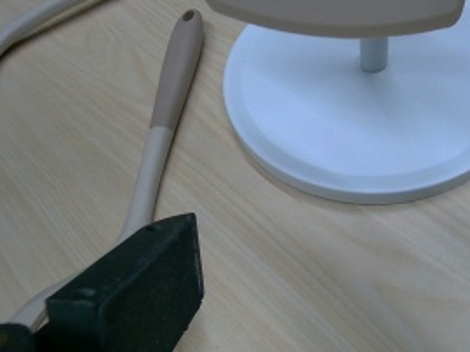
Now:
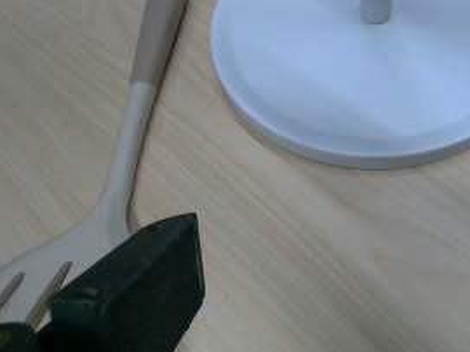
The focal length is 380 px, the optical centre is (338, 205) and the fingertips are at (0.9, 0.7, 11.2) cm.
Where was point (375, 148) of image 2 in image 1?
[374, 185]
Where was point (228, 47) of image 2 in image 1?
[240, 93]
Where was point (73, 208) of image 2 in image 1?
[96, 242]
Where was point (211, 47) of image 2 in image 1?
[223, 93]
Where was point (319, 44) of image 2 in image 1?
[322, 90]
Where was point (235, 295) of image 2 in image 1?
[246, 323]
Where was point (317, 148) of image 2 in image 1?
[321, 185]
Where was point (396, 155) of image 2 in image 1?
[394, 191]
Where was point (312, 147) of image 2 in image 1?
[316, 184]
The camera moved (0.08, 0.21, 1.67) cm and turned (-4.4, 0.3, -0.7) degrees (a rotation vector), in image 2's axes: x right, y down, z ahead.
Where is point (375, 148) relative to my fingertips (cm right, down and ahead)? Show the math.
Match in image 1: (374, 185)
Lens distortion: small
With the camera's turn undone = (374, 185) rotated by (4.4, -0.3, 0.7) degrees = (373, 156)
Disparity in y = 156 - 148 = 8 px, too small to triangulate
Depth by eye ≈ 19.9 cm
Right of the camera = (x - centre x) · depth / focal length = (375 - 338) · 19.9 / 380 = 1.9 cm
Down from the camera = (y - centre y) · depth / focal length = (148 - 205) · 19.9 / 380 = -3.0 cm
From the fingertips = (right, down, depth) - fingertips = (1.9, -3.0, 19.9) - (0.9, 0.7, 11.2) = (1.0, -3.7, 8.7) cm
Between the fingers? no
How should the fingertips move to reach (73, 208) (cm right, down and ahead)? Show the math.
Match in image 1: (96, 242)
Lens distortion: small
With the camera's turn undone = (96, 242) rotated by (4.4, -0.3, 0.7) degrees = (94, 210)
Disparity in x = 94 - 73 = 21 px
Pixels from centre = 94 - 338 = -244 px
Depth = (focal length · move right - pixels from centre · move ahead) / disparity = (380 · 0.08 - (-244) · 1.67) / 21 = (30.4 - (-407.48)) / 21 = 437.88 / 21 = 20.9 cm
Right of the camera ≈ -14.8 cm
Down from the camera ≈ 0.2 cm
From the fingertips = (right, down, depth) - fingertips = (-14.8, 0.2, 20.9) - (0.9, 0.7, 11.2) = (-15.7, -0.5, 9.7) cm
Between the fingers? no
